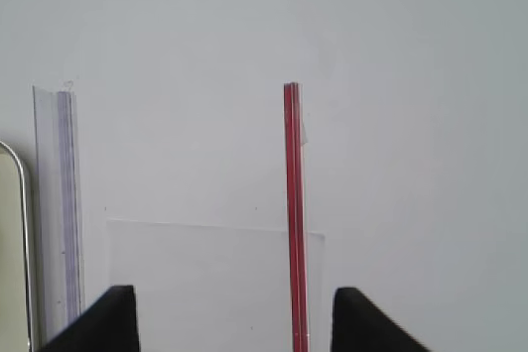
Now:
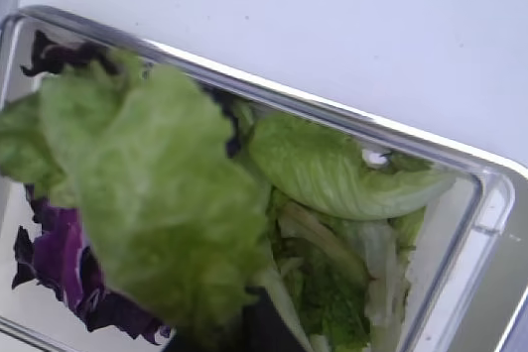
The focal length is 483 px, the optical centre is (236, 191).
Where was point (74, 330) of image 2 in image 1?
out of view
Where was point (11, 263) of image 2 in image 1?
out of view
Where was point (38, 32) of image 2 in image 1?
out of view
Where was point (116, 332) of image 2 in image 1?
out of view
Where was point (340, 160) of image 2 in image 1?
out of view
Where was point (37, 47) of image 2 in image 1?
out of view
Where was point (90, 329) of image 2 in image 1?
out of view
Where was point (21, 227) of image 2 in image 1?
out of view
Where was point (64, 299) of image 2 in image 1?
out of view
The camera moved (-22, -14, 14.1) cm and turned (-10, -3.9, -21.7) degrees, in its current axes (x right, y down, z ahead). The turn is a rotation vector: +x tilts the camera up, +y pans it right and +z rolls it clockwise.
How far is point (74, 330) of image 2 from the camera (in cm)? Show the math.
In image 1: out of view, so can't triangulate
Depth by eye ≈ 26.6 cm
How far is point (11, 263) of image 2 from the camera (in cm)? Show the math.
In image 1: out of view, so can't triangulate
Depth by eye ≈ 26.3 cm
